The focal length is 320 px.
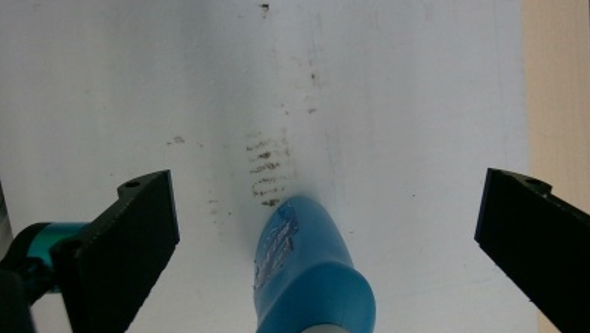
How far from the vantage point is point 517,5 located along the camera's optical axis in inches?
12.15

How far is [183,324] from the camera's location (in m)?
0.316

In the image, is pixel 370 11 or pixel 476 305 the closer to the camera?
pixel 370 11

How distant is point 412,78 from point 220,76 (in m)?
0.180

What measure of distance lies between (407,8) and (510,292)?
0.309 metres

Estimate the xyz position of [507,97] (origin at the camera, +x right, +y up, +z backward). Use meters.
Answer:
(0.209, 0.068, -0.318)

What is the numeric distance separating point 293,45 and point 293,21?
0.070 ft

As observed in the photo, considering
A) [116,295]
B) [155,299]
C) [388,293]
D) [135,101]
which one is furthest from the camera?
[388,293]

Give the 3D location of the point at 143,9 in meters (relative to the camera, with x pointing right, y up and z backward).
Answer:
(-0.134, 0.139, -0.280)

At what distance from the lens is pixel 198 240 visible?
1.008 ft

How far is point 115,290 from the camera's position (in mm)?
68

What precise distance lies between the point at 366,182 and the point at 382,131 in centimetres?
5.1

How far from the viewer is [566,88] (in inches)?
13.24

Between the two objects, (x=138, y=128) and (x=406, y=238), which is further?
(x=406, y=238)

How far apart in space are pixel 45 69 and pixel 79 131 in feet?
0.199

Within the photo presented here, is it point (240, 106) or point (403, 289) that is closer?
point (240, 106)

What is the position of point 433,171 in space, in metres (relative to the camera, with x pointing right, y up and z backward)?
(0.136, -0.005, -0.320)

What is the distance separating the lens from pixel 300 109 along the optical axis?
30.1cm

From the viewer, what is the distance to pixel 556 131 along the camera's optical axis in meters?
0.341

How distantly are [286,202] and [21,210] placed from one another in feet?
0.798

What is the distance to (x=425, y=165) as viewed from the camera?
0.318 m

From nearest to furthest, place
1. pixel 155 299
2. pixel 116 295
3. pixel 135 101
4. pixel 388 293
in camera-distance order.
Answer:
pixel 116 295
pixel 135 101
pixel 155 299
pixel 388 293

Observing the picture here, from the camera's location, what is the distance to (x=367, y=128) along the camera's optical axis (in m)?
0.309
